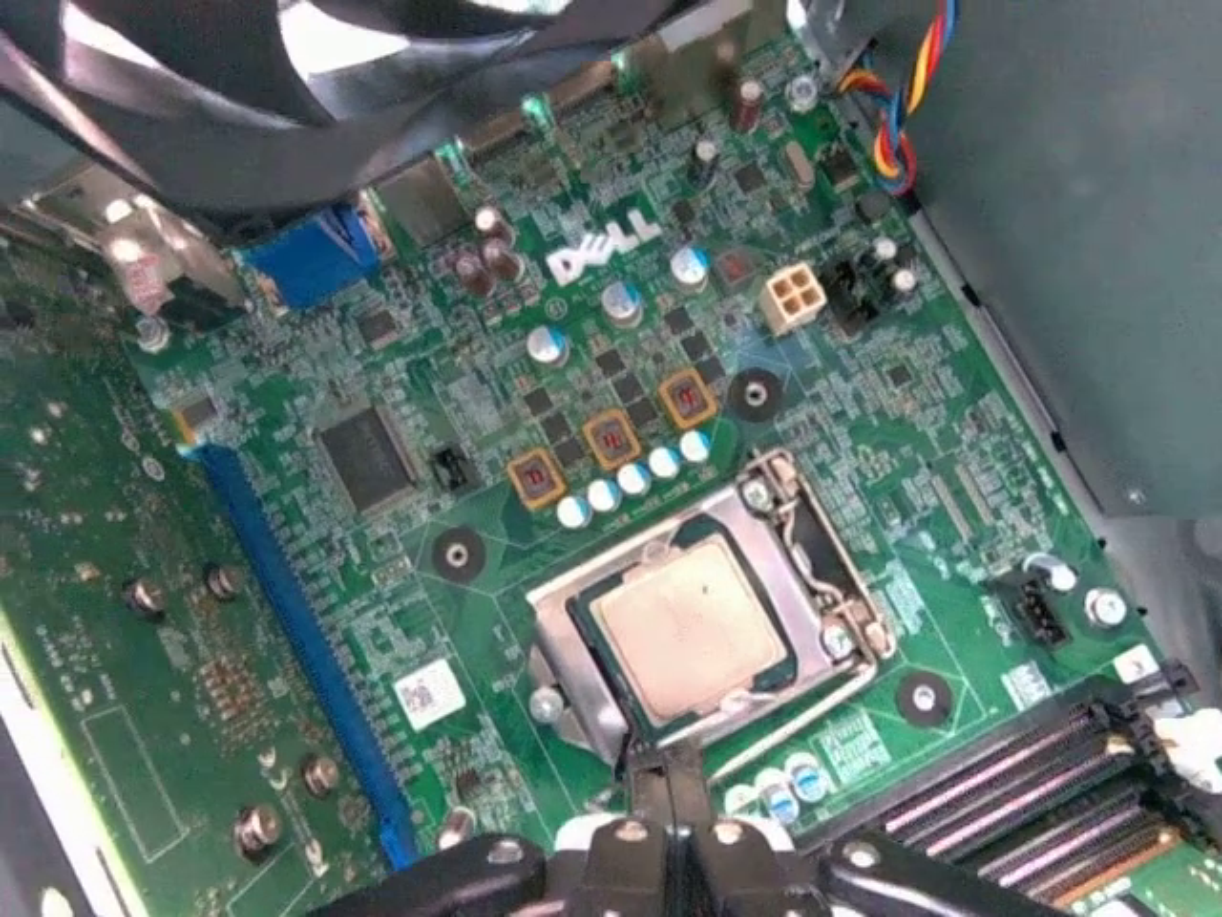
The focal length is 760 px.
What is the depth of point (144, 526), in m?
0.133
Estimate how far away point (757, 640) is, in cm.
16.1
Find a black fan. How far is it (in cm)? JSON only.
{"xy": [235, 138], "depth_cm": 10.8}
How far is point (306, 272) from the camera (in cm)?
16.3
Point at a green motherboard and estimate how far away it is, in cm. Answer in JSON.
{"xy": [417, 381], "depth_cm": 17.3}
